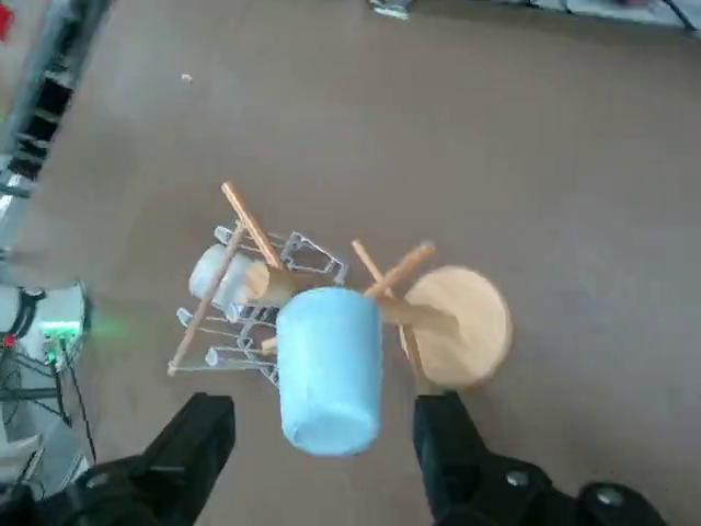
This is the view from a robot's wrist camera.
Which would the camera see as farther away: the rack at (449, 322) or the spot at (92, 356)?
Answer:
The spot at (92, 356).
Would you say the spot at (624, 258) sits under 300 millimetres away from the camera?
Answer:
No.
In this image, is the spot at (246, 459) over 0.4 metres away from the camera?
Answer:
Yes.
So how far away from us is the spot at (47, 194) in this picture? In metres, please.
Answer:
1.448 metres.
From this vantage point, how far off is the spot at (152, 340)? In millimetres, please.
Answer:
929 millimetres.
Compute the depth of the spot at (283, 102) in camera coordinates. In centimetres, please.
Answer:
82.1 centimetres.
